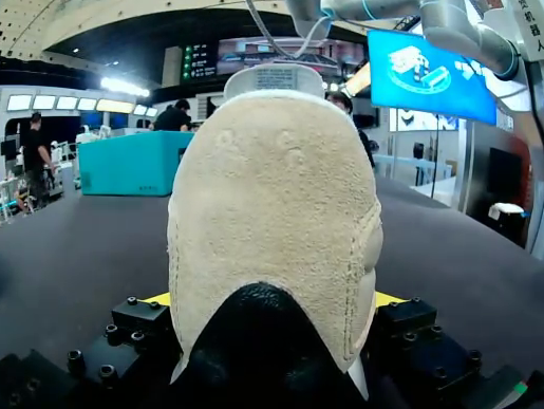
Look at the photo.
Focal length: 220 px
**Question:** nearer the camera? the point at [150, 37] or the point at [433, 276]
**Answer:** the point at [433, 276]

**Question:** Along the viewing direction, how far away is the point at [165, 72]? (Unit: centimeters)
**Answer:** 500.6 centimeters

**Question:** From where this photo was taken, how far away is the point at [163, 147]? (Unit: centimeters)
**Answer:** 41.8 centimeters

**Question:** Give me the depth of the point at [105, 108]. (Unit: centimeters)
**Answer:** 428.5 centimeters

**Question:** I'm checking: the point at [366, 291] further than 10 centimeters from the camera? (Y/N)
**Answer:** N

